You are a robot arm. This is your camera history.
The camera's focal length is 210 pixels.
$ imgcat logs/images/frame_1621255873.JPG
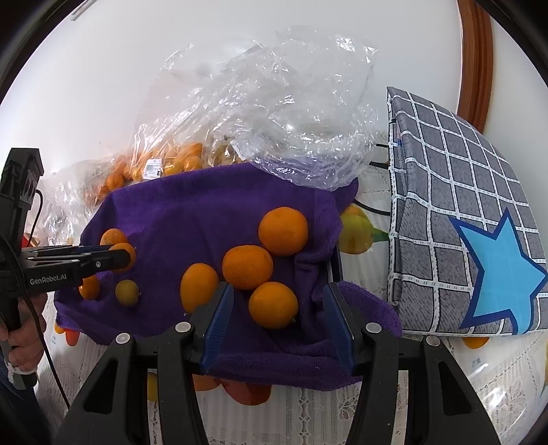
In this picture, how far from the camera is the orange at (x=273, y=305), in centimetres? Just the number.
13.3

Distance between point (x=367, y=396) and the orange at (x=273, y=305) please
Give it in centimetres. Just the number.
9.5

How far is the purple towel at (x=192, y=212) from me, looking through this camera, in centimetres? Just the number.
24.2

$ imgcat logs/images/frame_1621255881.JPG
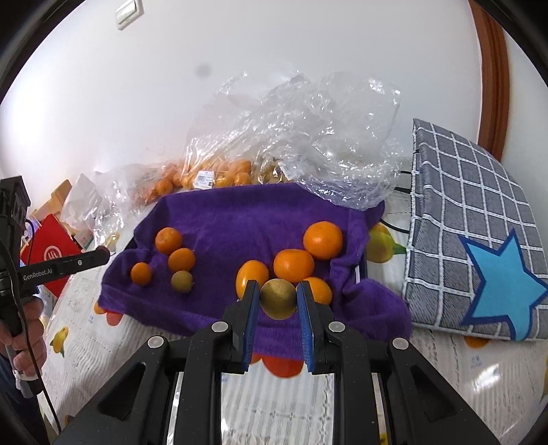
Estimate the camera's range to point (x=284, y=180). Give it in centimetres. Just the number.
32.7

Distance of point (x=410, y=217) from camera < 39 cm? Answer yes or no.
Yes

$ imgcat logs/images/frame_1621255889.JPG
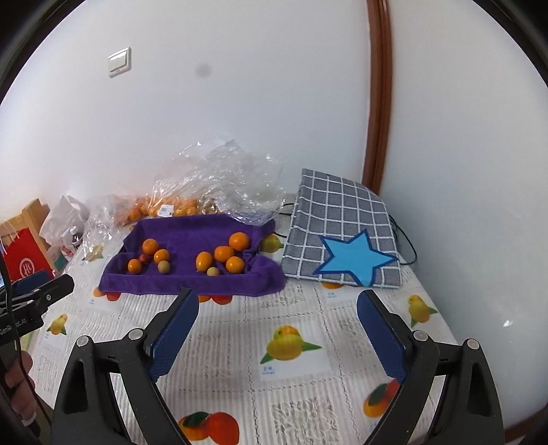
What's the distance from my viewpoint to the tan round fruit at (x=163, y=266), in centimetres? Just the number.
37.2

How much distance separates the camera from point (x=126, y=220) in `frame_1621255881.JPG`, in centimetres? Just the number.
35.2

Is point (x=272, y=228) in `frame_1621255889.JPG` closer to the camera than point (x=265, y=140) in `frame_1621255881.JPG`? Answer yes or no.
No

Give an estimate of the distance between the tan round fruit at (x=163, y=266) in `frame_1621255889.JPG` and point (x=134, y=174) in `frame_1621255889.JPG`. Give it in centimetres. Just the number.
42.7

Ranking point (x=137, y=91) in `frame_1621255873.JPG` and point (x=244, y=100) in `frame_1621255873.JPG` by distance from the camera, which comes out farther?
point (x=137, y=91) in `frame_1621255873.JPG`

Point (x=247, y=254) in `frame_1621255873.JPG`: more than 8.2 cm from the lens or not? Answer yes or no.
Yes

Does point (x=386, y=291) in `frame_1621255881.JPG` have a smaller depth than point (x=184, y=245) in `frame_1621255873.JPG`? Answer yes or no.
Yes

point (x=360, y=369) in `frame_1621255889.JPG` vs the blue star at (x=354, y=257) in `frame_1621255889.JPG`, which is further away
blue star at (x=354, y=257) in `frame_1621255889.JPG`

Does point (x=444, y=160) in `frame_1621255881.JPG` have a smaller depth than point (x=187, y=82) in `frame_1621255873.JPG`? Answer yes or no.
Yes

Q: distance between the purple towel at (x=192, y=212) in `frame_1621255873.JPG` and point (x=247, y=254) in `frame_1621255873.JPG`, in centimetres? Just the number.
12.7

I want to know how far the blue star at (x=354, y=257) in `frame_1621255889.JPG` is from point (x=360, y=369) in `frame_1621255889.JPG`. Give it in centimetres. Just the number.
21.8

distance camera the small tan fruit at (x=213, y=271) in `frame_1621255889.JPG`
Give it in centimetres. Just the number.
37.0

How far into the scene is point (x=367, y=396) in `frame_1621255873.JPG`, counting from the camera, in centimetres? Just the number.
4.3

